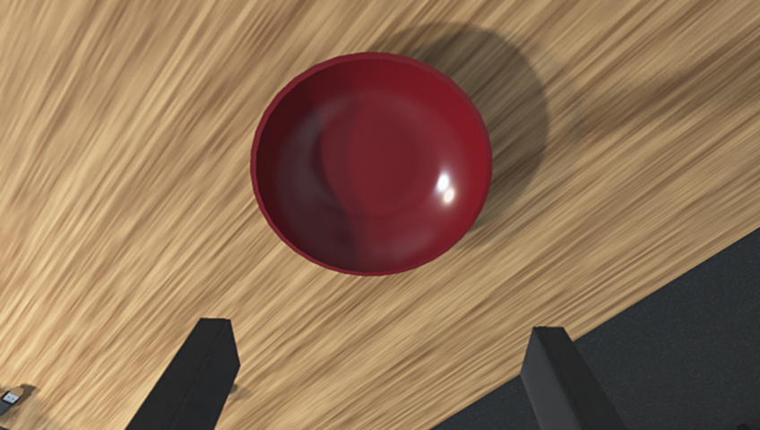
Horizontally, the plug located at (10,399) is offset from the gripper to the left.
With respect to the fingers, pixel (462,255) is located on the right.
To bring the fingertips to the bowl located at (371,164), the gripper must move 1 cm to the left, 2 cm up and 13 cm forward.
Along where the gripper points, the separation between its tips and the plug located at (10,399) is 11 cm.
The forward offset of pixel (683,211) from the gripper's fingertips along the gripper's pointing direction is 15 cm.
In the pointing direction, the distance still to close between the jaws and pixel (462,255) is 14 cm.
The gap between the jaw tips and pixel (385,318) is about 18 cm.
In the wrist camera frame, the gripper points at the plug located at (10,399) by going down.
